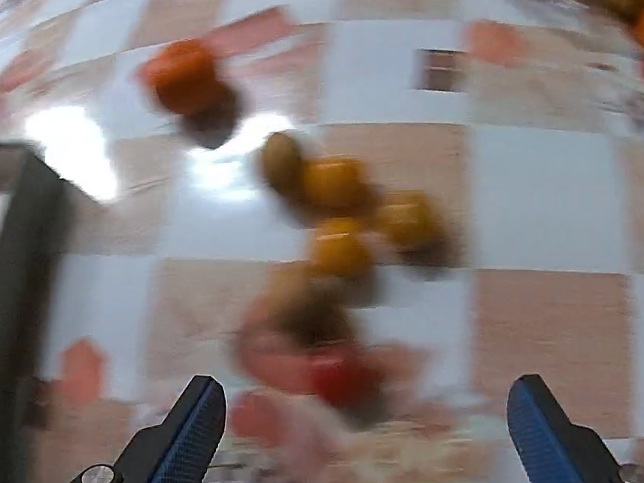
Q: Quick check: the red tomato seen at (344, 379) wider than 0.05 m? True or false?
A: false
